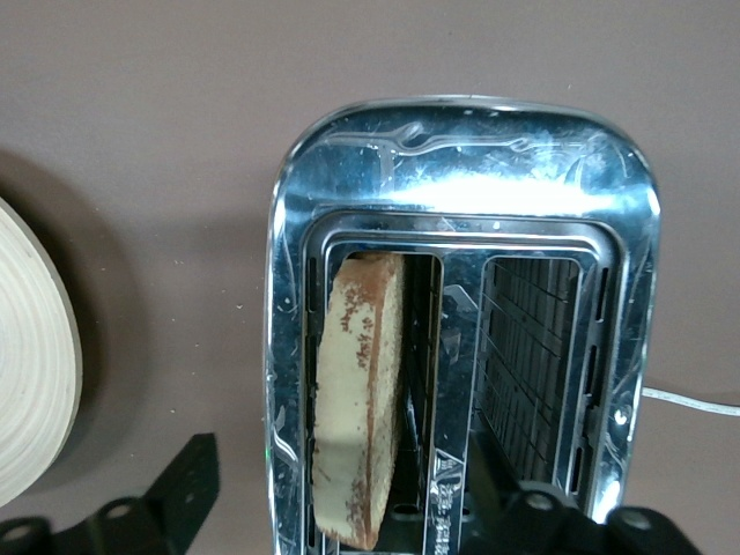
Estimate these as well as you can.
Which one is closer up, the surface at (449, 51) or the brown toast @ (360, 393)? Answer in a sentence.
In this photo, of the surface at (449, 51) and the brown toast @ (360, 393), the one closer to the camera is the brown toast @ (360, 393).

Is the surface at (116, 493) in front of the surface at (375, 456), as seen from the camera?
nope

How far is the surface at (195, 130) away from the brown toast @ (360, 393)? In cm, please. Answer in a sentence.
Measured point to point, the surface at (195, 130) and the brown toast @ (360, 393) are 26.7 centimetres apart.

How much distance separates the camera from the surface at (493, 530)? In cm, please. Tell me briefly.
The surface at (493, 530) sits 9.7 centimetres from the camera.

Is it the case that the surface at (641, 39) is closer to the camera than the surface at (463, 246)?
nope

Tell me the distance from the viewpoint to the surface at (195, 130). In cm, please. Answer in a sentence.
Measured from the camera, the surface at (195, 130) is 33.1 centimetres away.

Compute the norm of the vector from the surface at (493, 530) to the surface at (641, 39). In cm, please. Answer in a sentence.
Taking depth into account, the surface at (493, 530) and the surface at (641, 39) are 35.6 centimetres apart.

